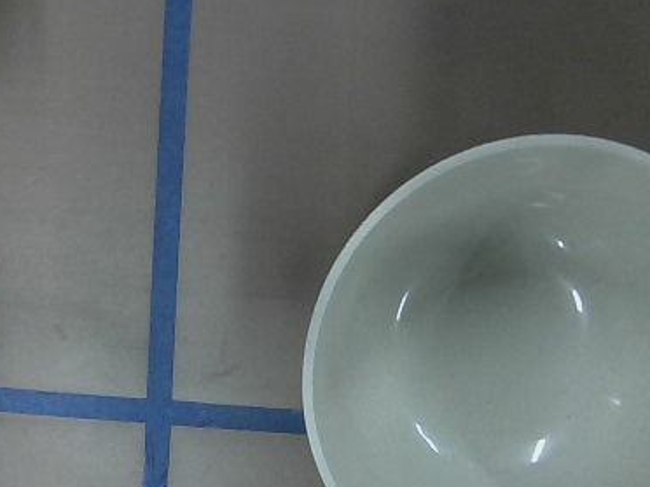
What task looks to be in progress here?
It's not clear from this frame; the camera is just looking down at an empty bowl on a taped surface.
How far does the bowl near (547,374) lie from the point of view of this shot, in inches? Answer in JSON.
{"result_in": 11.1}
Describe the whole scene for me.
A glossy, pale bowl sits on a grey-brown surface, cut off by the right and bottom edges of the frame. Two strips of blue tape cross at the lower left, and one of them runs up to the bowl's rim. The bowl looks empty, with a few bright light reflections inside it.
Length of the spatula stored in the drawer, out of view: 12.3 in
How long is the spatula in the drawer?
The spatula in the drawer is 12.3 in long.
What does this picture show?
A view from above of an empty off-white bowl on a grey-brown surface marked with crossing blue tape.
